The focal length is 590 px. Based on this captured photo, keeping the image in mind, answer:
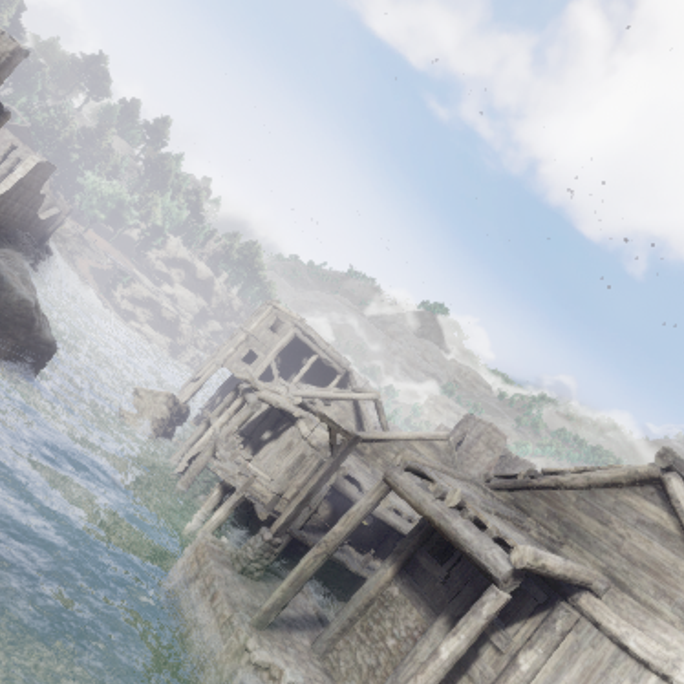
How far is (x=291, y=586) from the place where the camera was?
13.3 meters

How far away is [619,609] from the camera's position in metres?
9.79

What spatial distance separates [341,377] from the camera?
42.3 meters

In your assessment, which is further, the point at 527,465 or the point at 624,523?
the point at 527,465

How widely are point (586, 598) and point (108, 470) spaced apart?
1728 centimetres

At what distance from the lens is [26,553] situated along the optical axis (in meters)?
13.3

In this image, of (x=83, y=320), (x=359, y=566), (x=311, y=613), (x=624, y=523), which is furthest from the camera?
(x=83, y=320)

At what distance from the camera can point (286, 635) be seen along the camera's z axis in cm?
1390

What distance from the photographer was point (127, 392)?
37843 millimetres

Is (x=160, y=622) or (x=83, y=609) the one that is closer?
(x=83, y=609)

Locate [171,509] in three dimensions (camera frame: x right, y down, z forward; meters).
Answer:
(-6.09, 6.27, 22.03)

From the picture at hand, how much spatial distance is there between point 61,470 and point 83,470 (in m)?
1.23

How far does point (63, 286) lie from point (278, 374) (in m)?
25.7

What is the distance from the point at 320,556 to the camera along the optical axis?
43.9 ft

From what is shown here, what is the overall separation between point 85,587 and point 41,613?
1.84 meters

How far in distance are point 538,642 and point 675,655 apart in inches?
98.1

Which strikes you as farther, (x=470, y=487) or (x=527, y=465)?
(x=527, y=465)

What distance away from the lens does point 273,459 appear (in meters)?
26.3

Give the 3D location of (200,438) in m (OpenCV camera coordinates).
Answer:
(-7.00, 5.14, 31.06)

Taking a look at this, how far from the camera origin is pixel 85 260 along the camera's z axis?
8380cm

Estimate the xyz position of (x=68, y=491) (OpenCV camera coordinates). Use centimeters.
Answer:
(-779, 450, 1809)

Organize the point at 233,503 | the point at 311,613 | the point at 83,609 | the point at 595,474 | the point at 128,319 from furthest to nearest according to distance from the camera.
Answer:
the point at 128,319 → the point at 233,503 → the point at 311,613 → the point at 83,609 → the point at 595,474

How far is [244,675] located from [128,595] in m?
3.68
